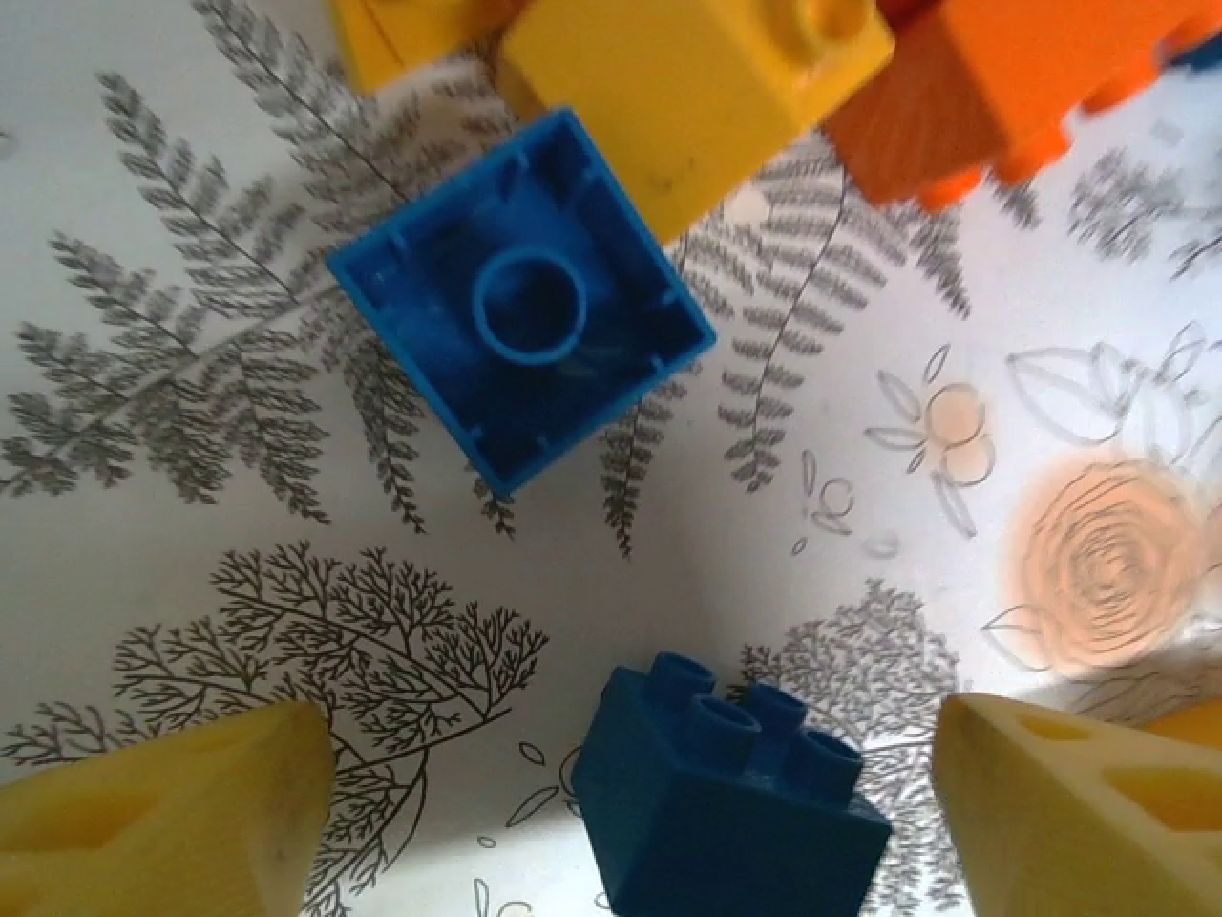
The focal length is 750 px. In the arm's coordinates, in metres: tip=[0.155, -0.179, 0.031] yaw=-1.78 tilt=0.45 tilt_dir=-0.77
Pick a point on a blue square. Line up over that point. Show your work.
Blue square: at (520, 287)
Going straight down, the gripper lands at: (631, 732)
Offset right in the image ≈ -0.013 m
Offset up in the image ≈ 0.055 m
Image right, in the arm's axes = (cos(yaw), sin(yaw)) = (cos(-1.78), sin(-1.78)) = (-0.208, -0.978)
Image up, in the arm's axes = (-sin(yaw), cos(yaw)) = (0.978, -0.208)
Move = offset right × image right + offset up × image up = -0.013 × (-0.208, -0.978) + 0.055 × (0.978, -0.208) = (0.056, 0.001) m
Goal = tip + move = (0.155, -0.179) + (0.056, 0.001) = (0.211, -0.178) m
Length of the move = √(0.056² + 0.001²) = 0.056 m
Already lined up (within 0.02 m)? 0.056 ≥ 0.02, so no
